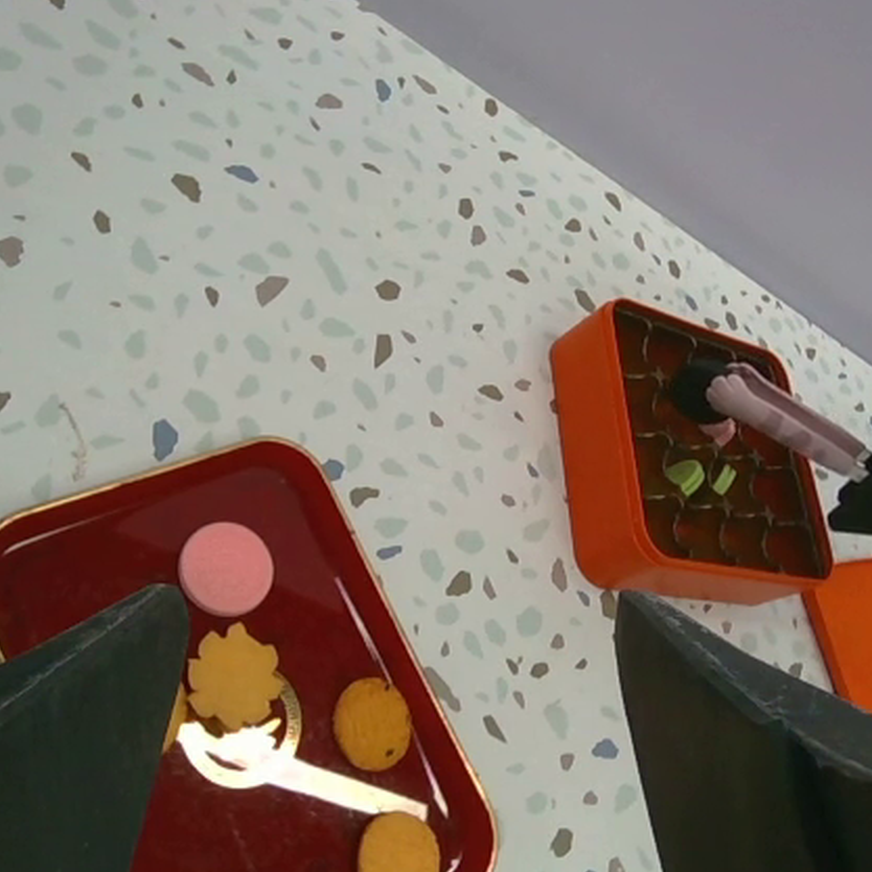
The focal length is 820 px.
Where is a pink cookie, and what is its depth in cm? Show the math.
Position in the image: (224, 559)
Edge pixels: (180, 569), (272, 569)
Size in pixels = 272 − 180 = 92 px
True size ≈ 4.3 cm
Distance from the camera = focal length × true size ÷ size in pixels = 820 × 4.3 ÷ 92 = 38.3 cm
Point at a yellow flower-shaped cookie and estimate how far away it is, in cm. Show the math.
Position in the image: (233, 674)
Edge pixels: (200, 658), (275, 699)
Size in pixels = √((275 − 200)² + (699 − 658)²) = 85 px
True size ≈ 3.8 cm
Distance from the camera = focal length × true size ÷ size in pixels = 820 × 3.8 ÷ 85 = 36.7 cm
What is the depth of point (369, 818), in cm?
37.7
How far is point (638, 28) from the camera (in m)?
0.610
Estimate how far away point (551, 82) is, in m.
0.661
